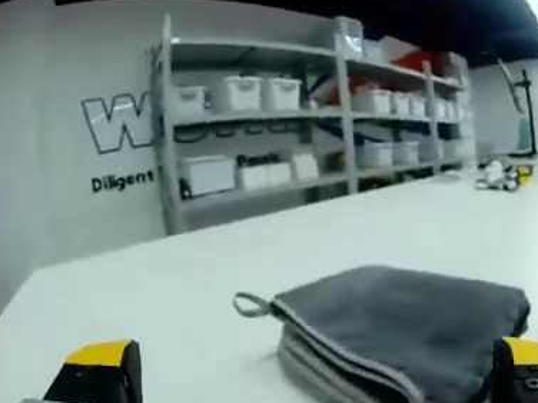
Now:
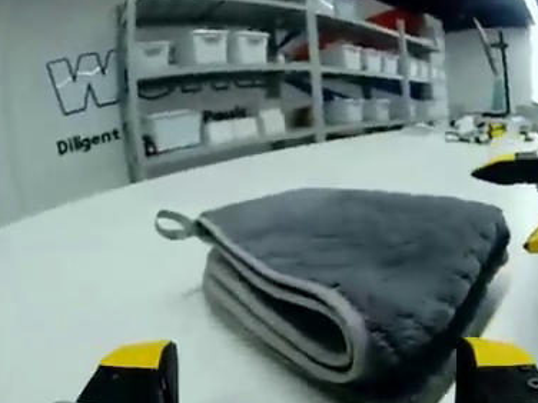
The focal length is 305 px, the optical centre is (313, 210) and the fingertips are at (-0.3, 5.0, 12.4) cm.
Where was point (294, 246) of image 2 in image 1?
[359, 328]
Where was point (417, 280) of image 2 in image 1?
[456, 357]
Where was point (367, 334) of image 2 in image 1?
[424, 401]
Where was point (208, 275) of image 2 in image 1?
[284, 347]
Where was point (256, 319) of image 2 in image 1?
[329, 388]
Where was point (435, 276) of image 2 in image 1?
[470, 354]
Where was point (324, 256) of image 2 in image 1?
[384, 337]
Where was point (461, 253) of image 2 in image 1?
[490, 335]
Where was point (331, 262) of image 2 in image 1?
[391, 343]
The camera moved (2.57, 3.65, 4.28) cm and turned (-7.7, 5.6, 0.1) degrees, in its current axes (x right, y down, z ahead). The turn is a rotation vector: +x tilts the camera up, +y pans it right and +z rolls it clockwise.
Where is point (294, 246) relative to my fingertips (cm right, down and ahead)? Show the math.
Same point in image 1: (359, 328)
Lens distortion: too large to triangulate
Estimated depth: about 17.2 cm
Right of the camera = (x - centre x) * depth / focal length = (294 - 313) * 17.2 / 305 = -1.1 cm
Down from the camera = (y - centre y) * depth / focal length = (246 - 210) * 17.2 / 305 = 2.0 cm
Offset = (right, down, depth) - fingertips = (-1.1, 2.0, 17.2) - (-0.3, 5.0, 12.4) = (-0.8, -3.0, 4.8) cm
If I closed now, would that point be between the fingertips? no
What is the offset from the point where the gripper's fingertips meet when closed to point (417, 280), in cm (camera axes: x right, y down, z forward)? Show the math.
Same point in image 1: (456, 357)
Lens distortion: too large to triangulate
Estimated depth: about 13.1 cm
Right of the camera: about 4.7 cm
Down from the camera: about 3.2 cm
Offset = (right, down, depth) - fingertips = (4.7, 3.2, 13.1) - (-0.3, 5.0, 12.4) = (5.0, -1.8, 0.7) cm
If I closed now, would that point be between the fingertips? no
